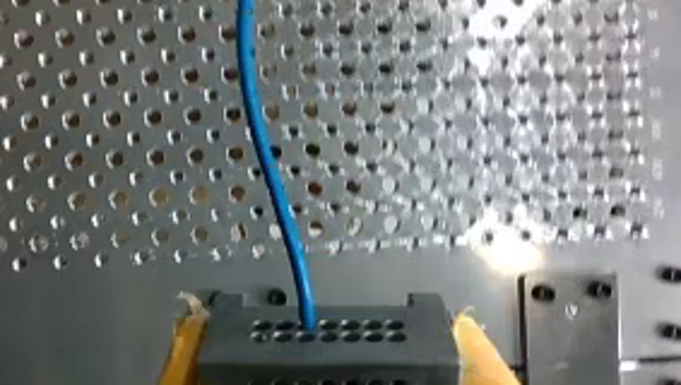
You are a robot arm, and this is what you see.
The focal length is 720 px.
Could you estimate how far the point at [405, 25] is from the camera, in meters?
0.381 m

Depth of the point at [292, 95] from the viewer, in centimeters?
37.7 cm

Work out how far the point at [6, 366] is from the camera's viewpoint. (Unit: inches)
14.0 in

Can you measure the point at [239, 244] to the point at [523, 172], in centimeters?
15.4 cm

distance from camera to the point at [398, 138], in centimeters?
38.0 cm

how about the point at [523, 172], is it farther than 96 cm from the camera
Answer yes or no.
No

